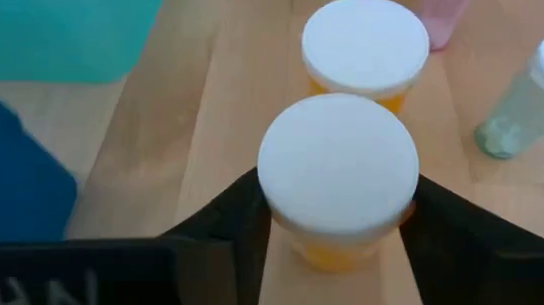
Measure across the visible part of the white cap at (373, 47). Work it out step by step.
Real size: about 4.5 cm
Edges: (302, 34), (426, 58)
Size in pixels = sqrt((426 - 302)^2 + (58 - 34)^2) = 126 px
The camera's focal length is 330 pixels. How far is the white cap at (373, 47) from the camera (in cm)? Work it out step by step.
Distance = focal length * real size / size in pixels = 330 * 4.5 / 126 = 11.8 cm
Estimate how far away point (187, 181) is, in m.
0.161
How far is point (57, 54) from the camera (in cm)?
16.4
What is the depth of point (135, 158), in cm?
16.8
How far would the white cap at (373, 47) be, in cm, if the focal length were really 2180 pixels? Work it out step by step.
Distance = focal length * real size / size in pixels = 2180 * 4.5 / 126 = 77.9 cm
